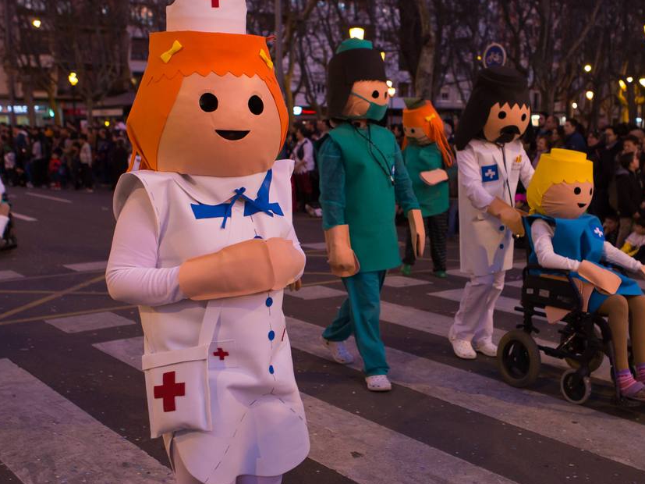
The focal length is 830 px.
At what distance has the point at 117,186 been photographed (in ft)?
8.88

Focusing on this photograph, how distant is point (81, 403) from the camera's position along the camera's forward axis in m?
5.18

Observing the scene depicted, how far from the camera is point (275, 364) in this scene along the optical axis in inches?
106

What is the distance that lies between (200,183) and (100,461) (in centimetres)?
214

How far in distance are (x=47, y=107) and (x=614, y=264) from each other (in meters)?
66.1

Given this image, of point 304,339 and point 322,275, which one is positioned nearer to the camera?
point 304,339

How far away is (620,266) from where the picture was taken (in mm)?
4963

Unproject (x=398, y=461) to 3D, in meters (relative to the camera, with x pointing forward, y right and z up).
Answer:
(4.16, 0.39, -1.11)

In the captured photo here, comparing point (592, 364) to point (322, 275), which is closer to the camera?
point (592, 364)

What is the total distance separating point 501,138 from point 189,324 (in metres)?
3.56

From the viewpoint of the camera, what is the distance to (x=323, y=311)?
7678mm

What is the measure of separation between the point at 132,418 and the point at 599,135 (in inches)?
377

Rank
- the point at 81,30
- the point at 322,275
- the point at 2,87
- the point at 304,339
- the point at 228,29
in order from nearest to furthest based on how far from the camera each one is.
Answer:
the point at 228,29 < the point at 304,339 < the point at 322,275 < the point at 81,30 < the point at 2,87

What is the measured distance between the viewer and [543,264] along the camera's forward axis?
4844 mm

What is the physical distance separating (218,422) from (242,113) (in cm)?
96

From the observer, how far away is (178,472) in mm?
2684

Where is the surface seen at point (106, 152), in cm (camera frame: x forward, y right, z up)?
(2468, -614, 254)

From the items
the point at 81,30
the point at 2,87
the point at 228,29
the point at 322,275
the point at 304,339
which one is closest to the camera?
the point at 228,29

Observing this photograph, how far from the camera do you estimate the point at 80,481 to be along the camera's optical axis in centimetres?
402

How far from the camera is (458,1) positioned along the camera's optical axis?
3265cm

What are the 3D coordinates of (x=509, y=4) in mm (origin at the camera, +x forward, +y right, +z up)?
(34039, 7706, 9761)

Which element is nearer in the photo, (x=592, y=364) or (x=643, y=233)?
(x=592, y=364)

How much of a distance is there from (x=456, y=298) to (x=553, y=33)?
1145 inches
